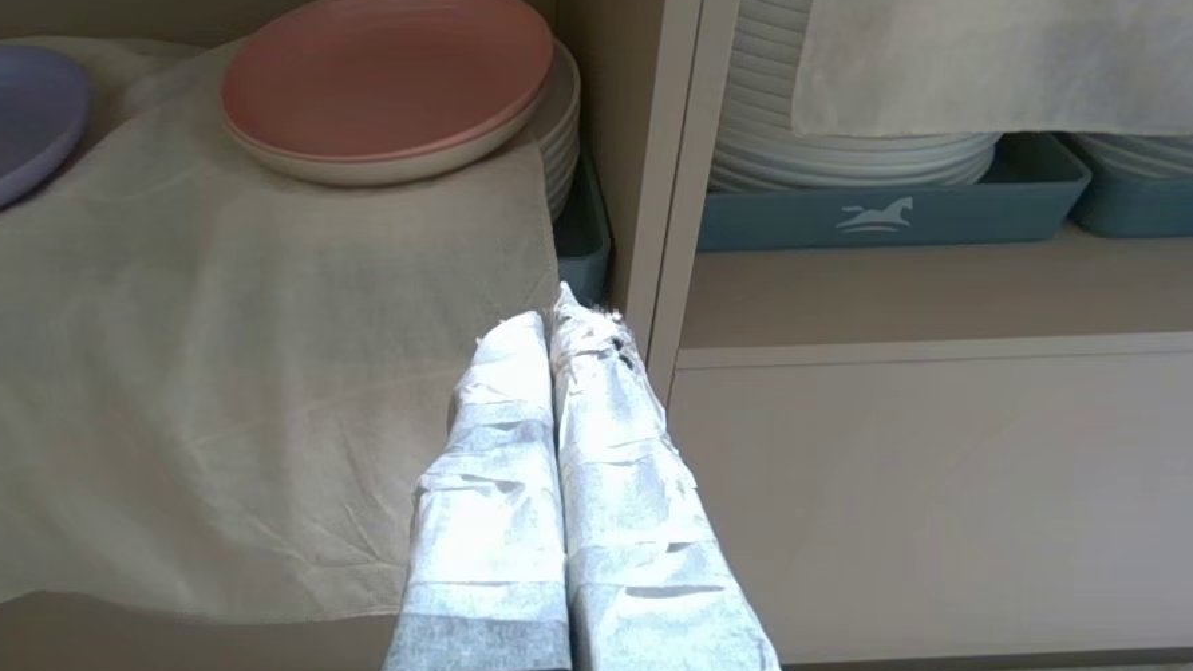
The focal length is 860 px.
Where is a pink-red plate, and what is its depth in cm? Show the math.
Pixel: (399, 67)
Endpoints: (222, 103), (552, 41)
Span in pixels = √((552 − 222)² + (103 − 41)²) = 336 px
Physical span ≈ 19.1 cm
Distance from the camera = focal length × physical span / span in pixels = 860 × 19.1 / 336 = 48.9 cm
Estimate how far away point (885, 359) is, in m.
0.470
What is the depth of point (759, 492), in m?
0.540
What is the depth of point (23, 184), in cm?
45.7
